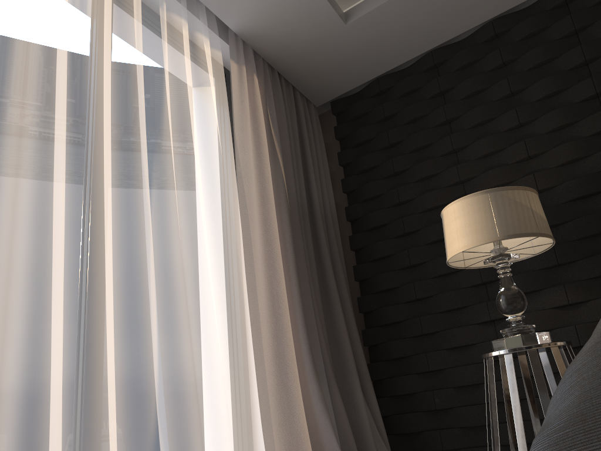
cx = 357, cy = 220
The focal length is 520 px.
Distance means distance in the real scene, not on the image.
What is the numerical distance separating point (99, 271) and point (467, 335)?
6.02 ft

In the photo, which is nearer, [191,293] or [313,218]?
[191,293]

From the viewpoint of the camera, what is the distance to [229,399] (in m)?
2.15

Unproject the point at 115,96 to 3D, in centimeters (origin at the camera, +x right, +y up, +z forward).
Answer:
(-94, 48, 201)

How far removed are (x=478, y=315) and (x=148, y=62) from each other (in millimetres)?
2003

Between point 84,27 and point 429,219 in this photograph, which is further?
point 429,219

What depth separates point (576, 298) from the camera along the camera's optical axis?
2475 mm

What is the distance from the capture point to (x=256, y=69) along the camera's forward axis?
3.07 meters

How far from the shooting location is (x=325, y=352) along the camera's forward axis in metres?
2.67

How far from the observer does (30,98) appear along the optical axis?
1.62 meters

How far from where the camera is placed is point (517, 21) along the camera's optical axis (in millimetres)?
2976

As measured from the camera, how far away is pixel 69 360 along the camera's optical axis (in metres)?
1.55

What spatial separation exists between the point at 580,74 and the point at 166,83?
2062mm

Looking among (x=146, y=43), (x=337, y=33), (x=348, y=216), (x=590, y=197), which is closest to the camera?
(x=146, y=43)

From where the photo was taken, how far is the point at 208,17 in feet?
9.00

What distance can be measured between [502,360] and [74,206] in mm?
1776

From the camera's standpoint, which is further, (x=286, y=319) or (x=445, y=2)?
(x=445, y=2)

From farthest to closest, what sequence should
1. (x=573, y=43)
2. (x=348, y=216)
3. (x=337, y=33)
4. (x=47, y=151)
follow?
(x=348, y=216) > (x=337, y=33) > (x=573, y=43) > (x=47, y=151)

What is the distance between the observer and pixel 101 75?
1.86 m

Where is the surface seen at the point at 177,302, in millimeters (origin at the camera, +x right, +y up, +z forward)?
(-682, -310, 1958)

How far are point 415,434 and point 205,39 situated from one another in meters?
2.35

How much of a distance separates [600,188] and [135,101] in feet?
7.00

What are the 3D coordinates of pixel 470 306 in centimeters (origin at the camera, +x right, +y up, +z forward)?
(61, -46, 277)
